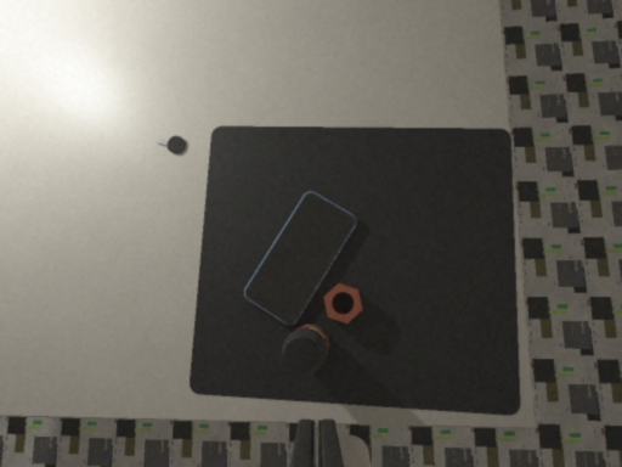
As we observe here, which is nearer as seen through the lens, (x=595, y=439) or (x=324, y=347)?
(x=324, y=347)

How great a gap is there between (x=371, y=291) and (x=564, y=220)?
0.858 meters

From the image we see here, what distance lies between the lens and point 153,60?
53.9 cm

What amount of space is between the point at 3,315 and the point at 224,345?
0.279 meters

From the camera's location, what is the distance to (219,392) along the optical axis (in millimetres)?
463

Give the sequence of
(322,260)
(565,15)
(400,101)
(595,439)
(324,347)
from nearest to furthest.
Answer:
(324,347), (322,260), (400,101), (595,439), (565,15)

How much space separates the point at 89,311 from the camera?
0.490 m

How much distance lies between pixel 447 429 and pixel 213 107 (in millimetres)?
939

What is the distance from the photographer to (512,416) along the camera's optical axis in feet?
1.425

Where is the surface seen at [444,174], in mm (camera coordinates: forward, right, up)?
(482, 157, 70)

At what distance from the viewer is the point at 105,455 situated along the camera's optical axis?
3.518 feet

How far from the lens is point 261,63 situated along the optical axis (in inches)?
20.67

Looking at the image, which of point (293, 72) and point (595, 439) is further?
point (595, 439)

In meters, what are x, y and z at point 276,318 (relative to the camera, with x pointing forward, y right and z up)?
(0.464, -0.039, -0.096)

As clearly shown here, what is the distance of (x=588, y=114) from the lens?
1115mm

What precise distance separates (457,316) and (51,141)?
550 mm

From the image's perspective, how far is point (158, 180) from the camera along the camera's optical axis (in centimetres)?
51.1
